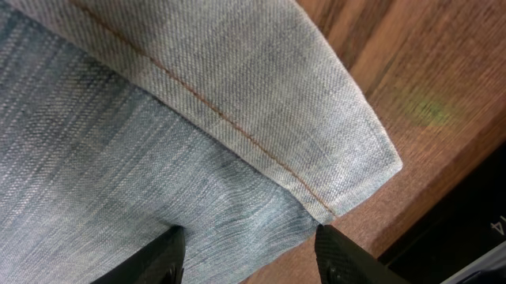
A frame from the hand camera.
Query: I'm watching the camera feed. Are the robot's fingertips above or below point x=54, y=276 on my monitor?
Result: above
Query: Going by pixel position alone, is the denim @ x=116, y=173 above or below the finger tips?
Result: above
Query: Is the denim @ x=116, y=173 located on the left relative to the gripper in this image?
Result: yes
